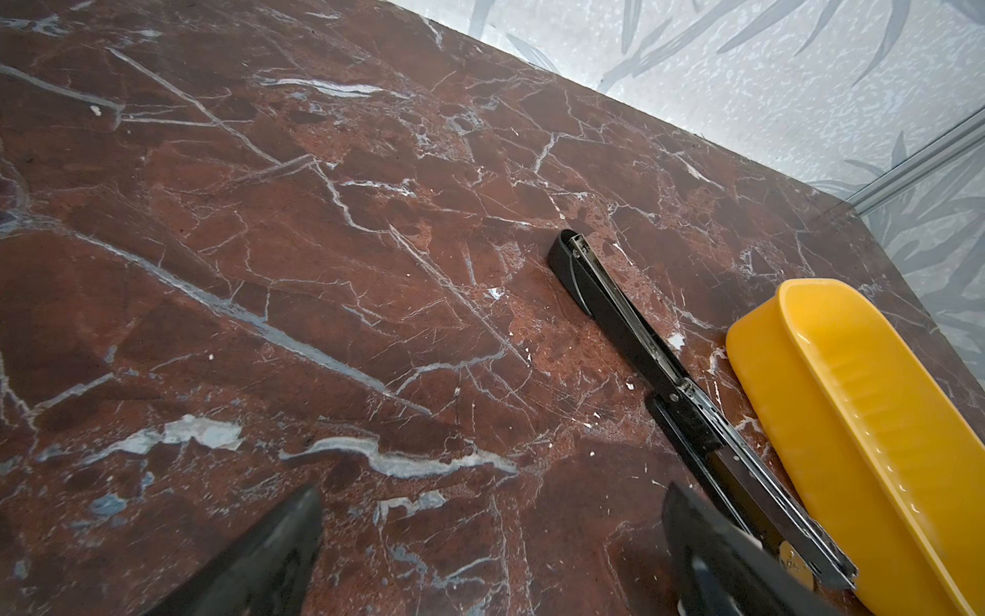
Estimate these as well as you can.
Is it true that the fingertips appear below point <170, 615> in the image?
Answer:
No.
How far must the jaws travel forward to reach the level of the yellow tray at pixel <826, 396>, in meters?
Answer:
Still 0.126 meters.
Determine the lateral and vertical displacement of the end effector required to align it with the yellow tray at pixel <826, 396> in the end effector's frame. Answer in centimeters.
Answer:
It's 23.7 centimeters to the right and 7.3 centimeters down in the gripper's frame.
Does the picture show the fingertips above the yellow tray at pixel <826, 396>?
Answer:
No.
